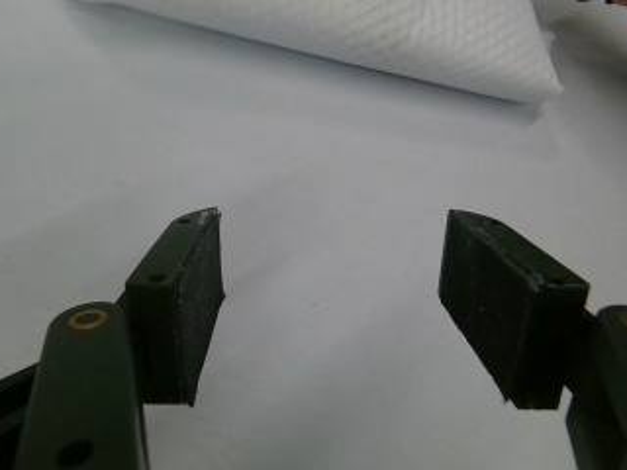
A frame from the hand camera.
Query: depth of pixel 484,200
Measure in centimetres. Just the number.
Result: 20.7
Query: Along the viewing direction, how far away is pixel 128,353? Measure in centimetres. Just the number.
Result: 6.1
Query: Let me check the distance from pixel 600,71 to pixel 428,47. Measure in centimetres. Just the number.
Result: 16.6
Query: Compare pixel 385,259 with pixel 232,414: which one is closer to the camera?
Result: pixel 232,414
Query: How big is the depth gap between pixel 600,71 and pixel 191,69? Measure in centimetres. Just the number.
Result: 11.4
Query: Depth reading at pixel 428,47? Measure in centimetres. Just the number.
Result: 19.6
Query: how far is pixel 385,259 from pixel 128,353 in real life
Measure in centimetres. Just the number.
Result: 12.6
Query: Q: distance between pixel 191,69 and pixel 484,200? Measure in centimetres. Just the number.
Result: 14.6
